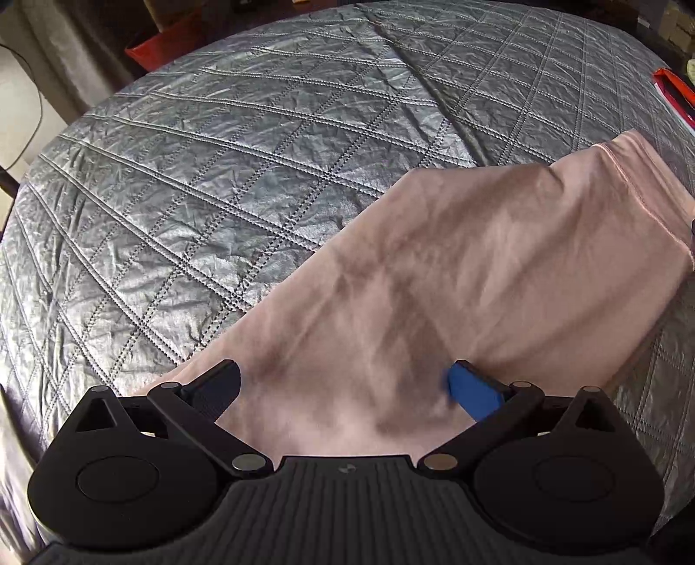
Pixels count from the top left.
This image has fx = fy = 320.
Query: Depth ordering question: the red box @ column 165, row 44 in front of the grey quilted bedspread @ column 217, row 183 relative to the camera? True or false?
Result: false
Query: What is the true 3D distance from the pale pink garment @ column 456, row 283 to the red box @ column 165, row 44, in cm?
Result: 98.4
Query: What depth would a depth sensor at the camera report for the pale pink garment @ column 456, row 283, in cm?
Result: 15.7
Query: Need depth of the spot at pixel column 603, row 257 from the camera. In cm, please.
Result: 15.1
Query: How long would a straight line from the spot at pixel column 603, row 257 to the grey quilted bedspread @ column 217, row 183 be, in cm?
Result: 27.4
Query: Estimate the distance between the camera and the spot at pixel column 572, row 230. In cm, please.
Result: 15.7
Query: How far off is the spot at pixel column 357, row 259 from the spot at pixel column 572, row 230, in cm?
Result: 13.1
